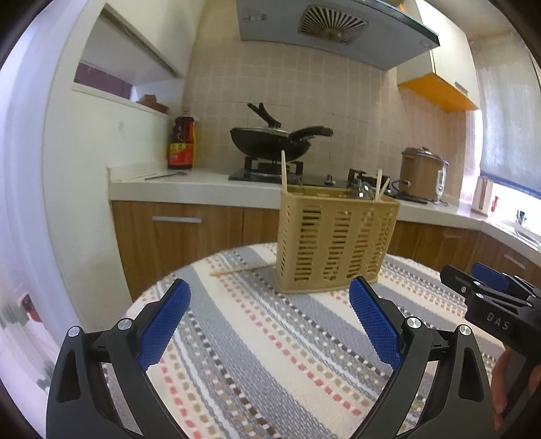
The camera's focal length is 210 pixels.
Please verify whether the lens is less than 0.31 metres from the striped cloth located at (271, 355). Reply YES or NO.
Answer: YES.
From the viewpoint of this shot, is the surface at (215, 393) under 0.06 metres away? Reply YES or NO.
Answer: NO.
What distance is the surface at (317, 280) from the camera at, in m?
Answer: ~0.292 metres.
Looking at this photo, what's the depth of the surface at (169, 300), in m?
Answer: ~0.088 metres.
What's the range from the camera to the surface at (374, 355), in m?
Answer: ~0.181 metres.
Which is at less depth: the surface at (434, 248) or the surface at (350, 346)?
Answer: The surface at (350, 346).
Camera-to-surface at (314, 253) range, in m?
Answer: ~0.275 metres.
